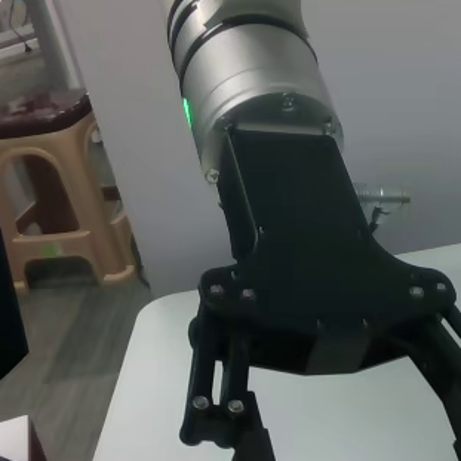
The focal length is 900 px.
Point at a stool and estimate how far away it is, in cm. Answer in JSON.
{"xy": [42, 129], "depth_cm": 232.5}
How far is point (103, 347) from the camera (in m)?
2.27
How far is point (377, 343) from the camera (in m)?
0.32
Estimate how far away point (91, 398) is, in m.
2.08
